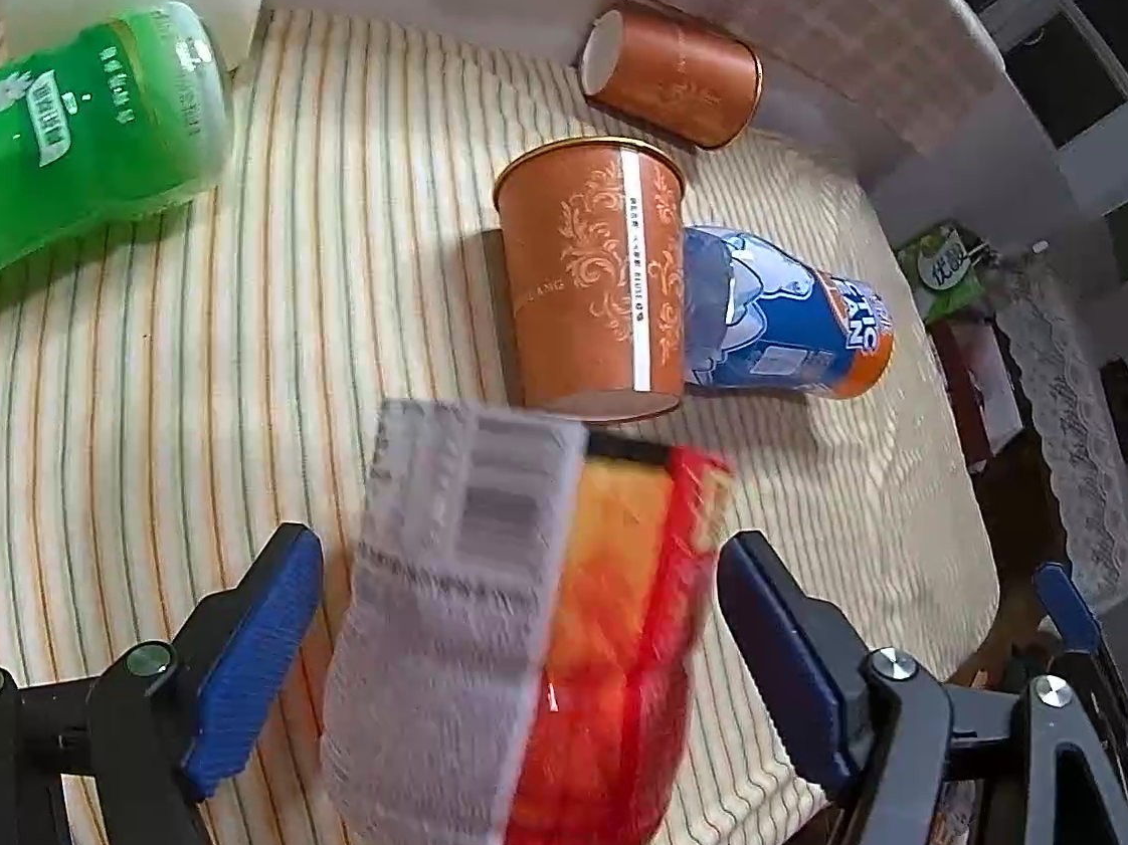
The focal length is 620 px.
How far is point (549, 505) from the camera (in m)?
0.094
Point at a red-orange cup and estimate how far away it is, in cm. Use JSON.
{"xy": [521, 643], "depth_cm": 9.0}
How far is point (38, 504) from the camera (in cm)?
13.1
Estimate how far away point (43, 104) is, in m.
0.111
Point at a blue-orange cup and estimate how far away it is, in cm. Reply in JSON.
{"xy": [793, 333], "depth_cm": 22.6}
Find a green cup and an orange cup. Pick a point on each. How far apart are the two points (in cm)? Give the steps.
Green cup: at (28, 162), depth ~ 11.2 cm
Orange cup: at (597, 275), depth ~ 18.6 cm
Offset across the image ~ 14.8 cm
Depth offset = 18.6 - 11.2 = 7.4 cm
Distance = sqrt(offset across the image**2 + depth offset**2) = sqrt(14.8**2 + 7.4**2) = 16.5 cm
